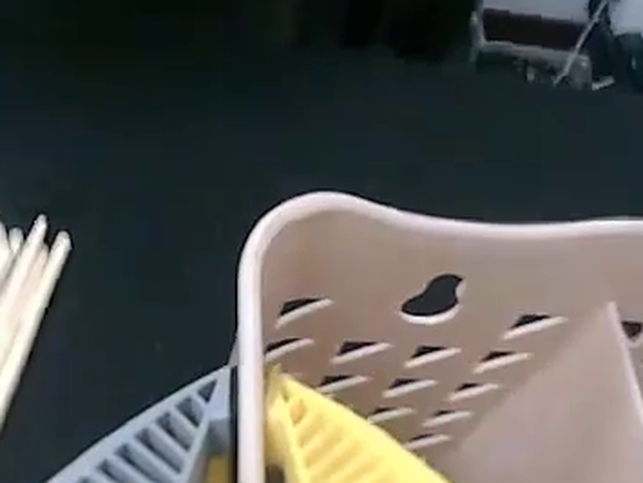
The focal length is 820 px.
Which is farther away in this picture, the surface at (379, 105) or the surface at (573, 313)?
=> the surface at (379, 105)
Tell me the distance from the camera to the surface at (587, 156). Measure in metres.
=> 0.440 m
Is the surface at (421, 277) more in the foreground than the surface at (51, 335)? Yes or no?
=> yes
